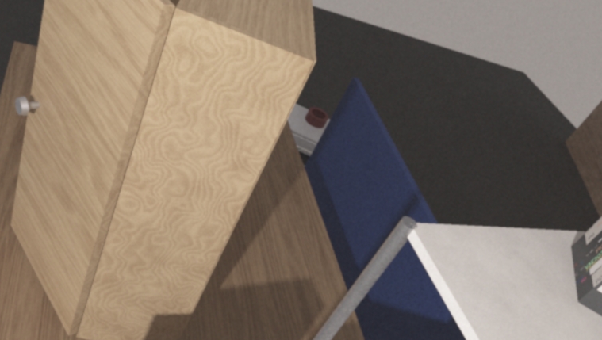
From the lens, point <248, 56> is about 59.4 cm away.
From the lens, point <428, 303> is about 127.7 cm away.
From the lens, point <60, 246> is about 85.0 cm away.
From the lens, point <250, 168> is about 68.8 cm away.
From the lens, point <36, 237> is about 92.0 cm away.
